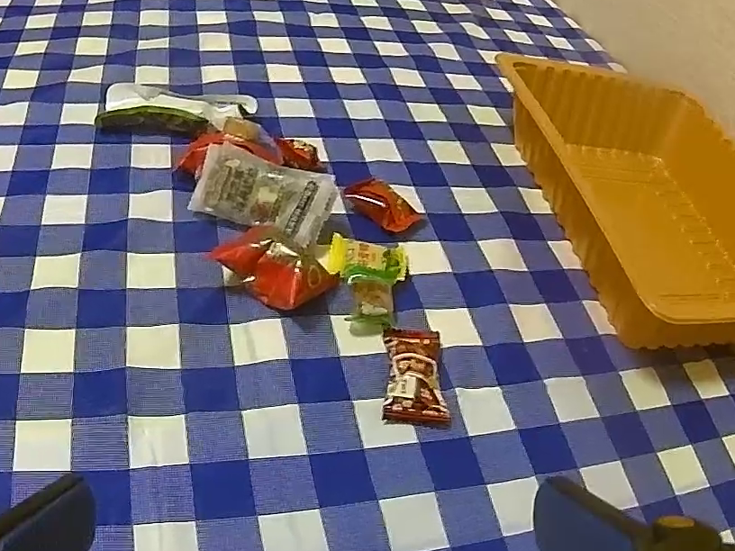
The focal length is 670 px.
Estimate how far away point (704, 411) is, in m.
0.355
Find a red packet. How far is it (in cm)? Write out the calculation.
Location: (370, 197)
Opposite edges: (355, 184), (408, 228)
Apparent span = √((408 − 355)² + (228 − 184)²) = 69 px
Actual span ≈ 4.3 cm
Depth = focal length × actual span / apparent span = 670 × 4.3 / 69 = 41.8 cm
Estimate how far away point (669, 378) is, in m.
0.370
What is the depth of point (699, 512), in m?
0.308
